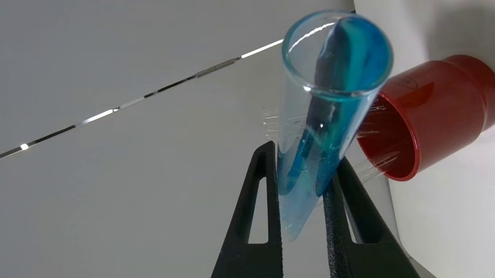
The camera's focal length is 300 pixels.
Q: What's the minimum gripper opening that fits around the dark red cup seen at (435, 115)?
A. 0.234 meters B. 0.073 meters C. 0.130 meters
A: B
